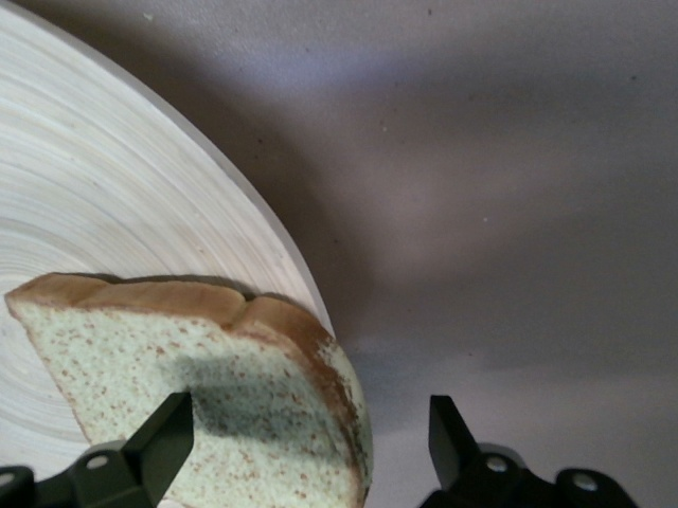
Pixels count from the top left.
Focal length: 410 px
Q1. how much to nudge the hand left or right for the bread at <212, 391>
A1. About 0.035 m to the left, I think.

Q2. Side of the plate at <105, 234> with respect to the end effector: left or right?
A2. It's left for the plate at <105, 234>.

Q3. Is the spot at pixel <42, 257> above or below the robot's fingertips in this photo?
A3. In the photo, the spot at pixel <42, 257> is above the robot's fingertips.

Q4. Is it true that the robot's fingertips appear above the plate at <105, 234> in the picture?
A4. No.

